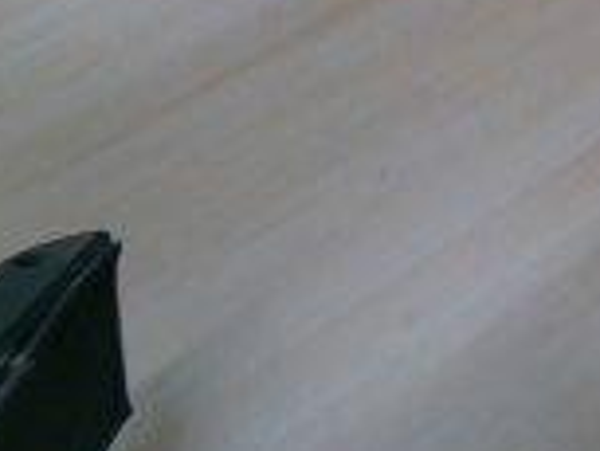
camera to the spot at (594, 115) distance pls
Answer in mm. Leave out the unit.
145
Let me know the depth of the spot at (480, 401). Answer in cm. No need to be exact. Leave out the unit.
12
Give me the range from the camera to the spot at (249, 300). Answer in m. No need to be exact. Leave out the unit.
0.13
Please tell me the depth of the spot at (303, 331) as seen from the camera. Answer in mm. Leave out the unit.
128
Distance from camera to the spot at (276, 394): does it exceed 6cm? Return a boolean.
True
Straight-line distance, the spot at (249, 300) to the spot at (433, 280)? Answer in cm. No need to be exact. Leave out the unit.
3
